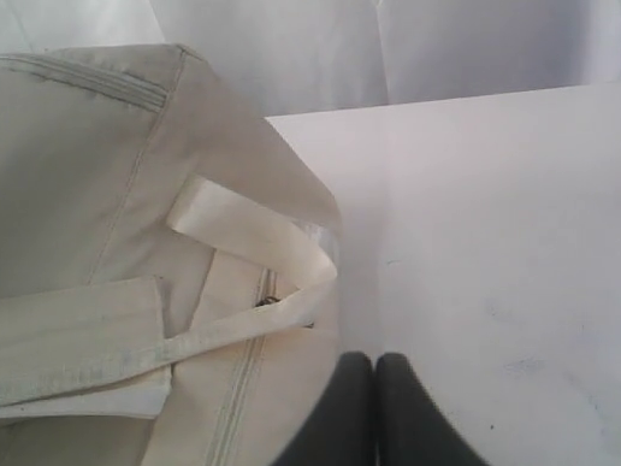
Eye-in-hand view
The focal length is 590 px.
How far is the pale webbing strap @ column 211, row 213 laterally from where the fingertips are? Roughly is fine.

Left by 4 in.

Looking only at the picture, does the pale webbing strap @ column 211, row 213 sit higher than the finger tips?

Yes.

